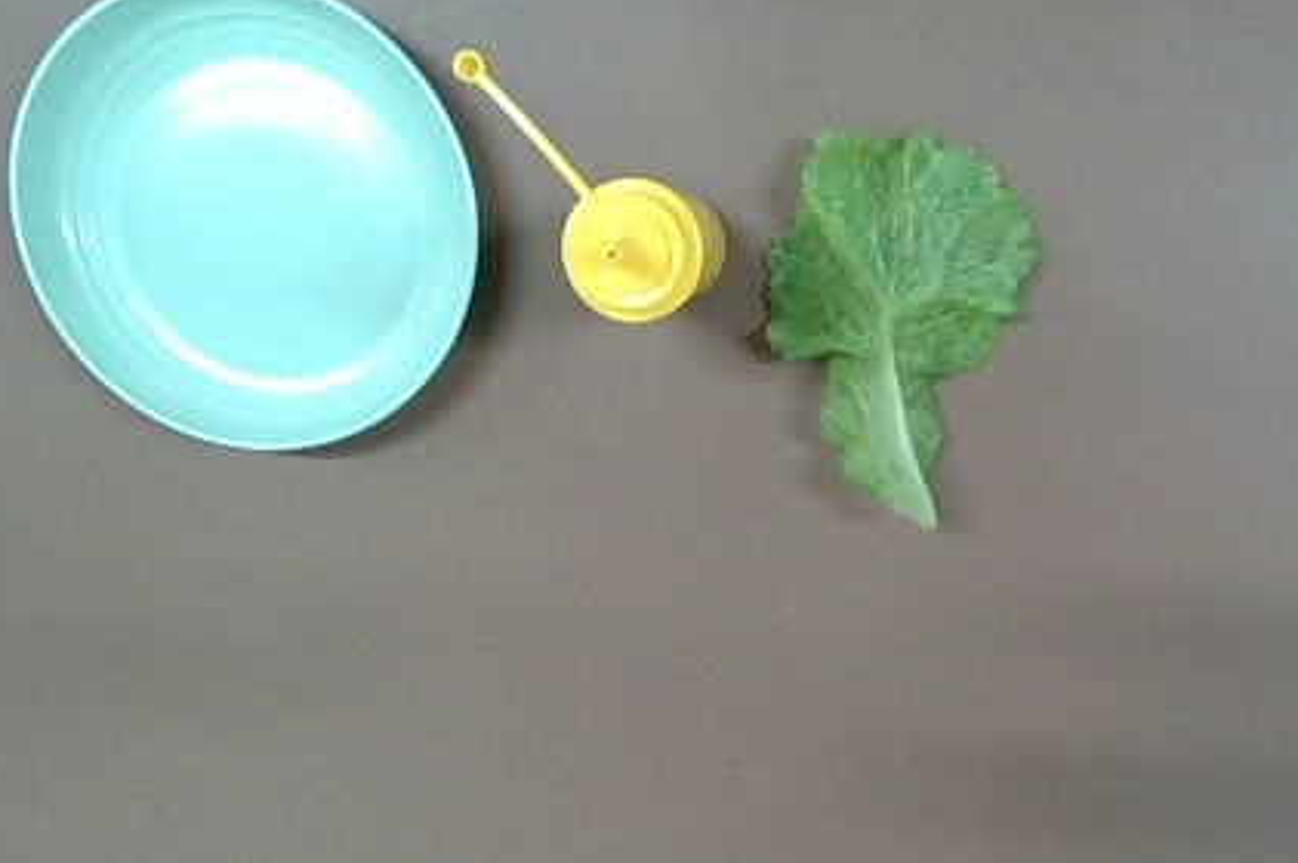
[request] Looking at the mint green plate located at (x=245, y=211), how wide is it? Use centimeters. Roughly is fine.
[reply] 20
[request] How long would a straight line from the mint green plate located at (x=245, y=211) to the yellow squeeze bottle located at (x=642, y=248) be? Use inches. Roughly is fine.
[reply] 10
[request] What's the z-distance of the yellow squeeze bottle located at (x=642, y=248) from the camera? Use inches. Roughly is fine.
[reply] 15
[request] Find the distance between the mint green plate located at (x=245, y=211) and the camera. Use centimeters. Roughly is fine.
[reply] 53
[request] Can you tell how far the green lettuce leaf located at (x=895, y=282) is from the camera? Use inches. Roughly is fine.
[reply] 21
